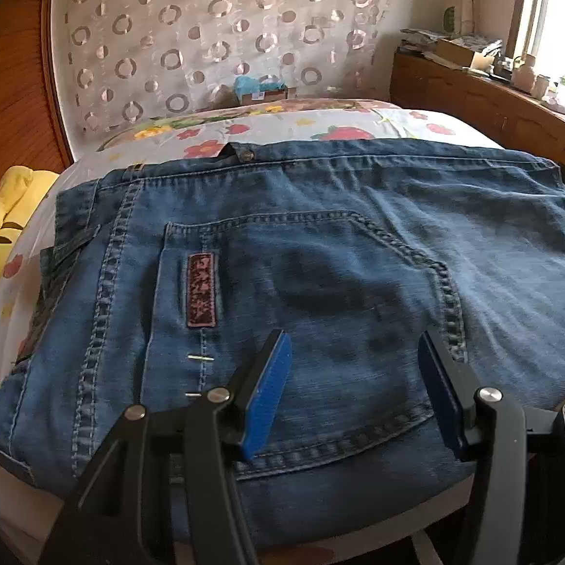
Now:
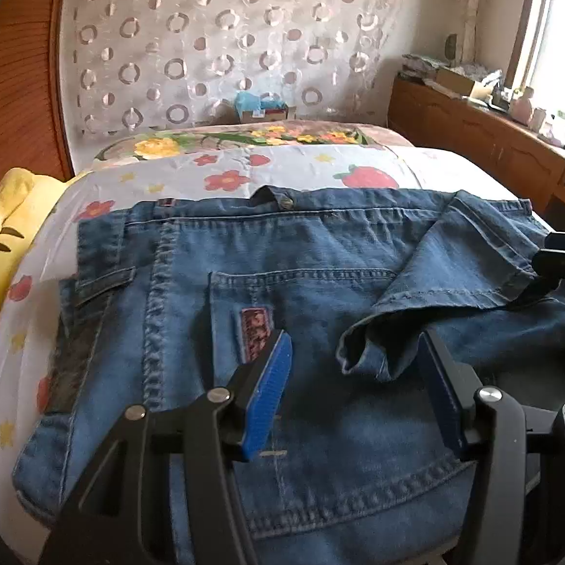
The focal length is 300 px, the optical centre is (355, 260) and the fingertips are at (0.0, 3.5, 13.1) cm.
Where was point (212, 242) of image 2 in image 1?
[173, 197]
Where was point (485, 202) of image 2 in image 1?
[472, 150]
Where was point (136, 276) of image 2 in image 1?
[99, 232]
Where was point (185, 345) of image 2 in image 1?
[134, 291]
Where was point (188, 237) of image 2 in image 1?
[150, 194]
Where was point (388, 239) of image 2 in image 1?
[356, 187]
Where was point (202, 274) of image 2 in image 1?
[159, 225]
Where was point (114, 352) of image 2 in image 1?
[72, 299]
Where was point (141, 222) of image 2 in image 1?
[111, 186]
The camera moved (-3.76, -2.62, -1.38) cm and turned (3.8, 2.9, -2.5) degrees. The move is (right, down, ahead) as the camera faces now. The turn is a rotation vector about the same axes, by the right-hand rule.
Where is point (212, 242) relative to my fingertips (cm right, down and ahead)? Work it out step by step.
In image 1: (173, 197)
Lens distortion: too large to triangulate
Estimated depth ≈ 19.1 cm
Right of the camera ≈ -10.0 cm
Down from the camera ≈ -1.3 cm
From the fingertips = (right, down, depth) − fingertips = (-10.0, -1.3, 19.1) − (0.0, 3.5, 13.1) = (-10.0, -4.8, 6.0) cm
Between the fingers? no
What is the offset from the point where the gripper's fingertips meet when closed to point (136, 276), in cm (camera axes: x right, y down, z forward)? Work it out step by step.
In image 1: (99, 232)
Lens distortion: too large to triangulate
Estimated depth ≈ 14.6 cm
Right of the camera ≈ -13.3 cm
Down from the camera ≈ 0.9 cm
From the fingertips = (right, down, depth) − fingertips = (-13.3, 0.9, 14.6) − (0.0, 3.5, 13.1) = (-13.3, -2.6, 1.5) cm
Between the fingers? no
